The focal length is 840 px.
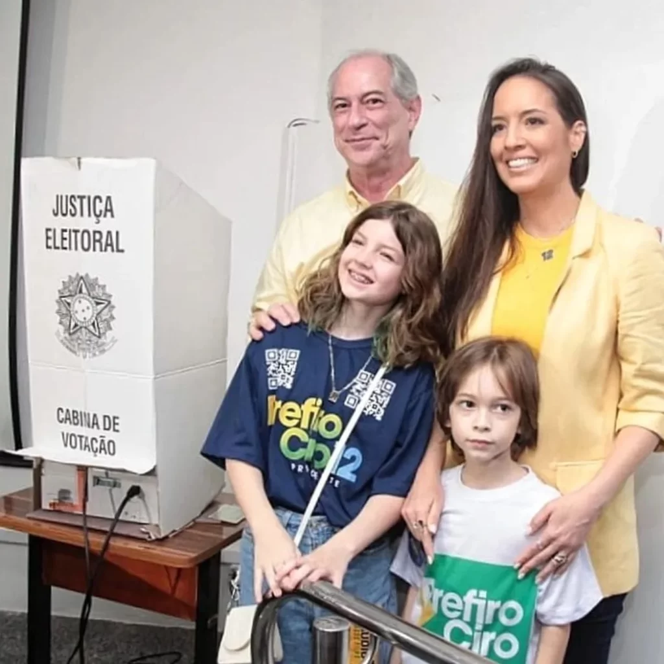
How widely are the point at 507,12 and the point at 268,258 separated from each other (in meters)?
0.84

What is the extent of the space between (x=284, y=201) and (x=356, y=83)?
721 millimetres

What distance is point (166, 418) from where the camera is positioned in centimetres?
165

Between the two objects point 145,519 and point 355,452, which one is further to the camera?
point 145,519

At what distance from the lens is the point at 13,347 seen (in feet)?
8.32

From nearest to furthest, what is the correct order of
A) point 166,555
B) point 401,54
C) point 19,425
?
point 166,555, point 401,54, point 19,425

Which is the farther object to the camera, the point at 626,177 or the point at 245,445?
the point at 626,177

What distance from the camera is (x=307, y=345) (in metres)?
1.44

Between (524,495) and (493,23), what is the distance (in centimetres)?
120

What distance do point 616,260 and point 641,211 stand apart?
0.51m

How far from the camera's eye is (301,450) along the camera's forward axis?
1394 mm

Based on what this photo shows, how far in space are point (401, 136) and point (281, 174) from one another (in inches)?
29.2

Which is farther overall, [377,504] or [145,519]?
[145,519]

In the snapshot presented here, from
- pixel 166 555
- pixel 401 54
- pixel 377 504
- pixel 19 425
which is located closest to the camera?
pixel 377 504

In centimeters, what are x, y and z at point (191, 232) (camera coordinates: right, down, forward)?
(-28, -20, 171)

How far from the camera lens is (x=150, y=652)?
8.02 ft

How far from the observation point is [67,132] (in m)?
2.52

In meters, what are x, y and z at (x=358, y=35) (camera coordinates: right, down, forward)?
(0.07, -0.78, 2.22)

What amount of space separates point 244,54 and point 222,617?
1607mm

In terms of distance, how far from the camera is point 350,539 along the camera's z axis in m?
1.32

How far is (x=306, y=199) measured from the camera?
2271 millimetres

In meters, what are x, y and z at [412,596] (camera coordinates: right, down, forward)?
(0.14, 0.45, 1.43)

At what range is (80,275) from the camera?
1627mm
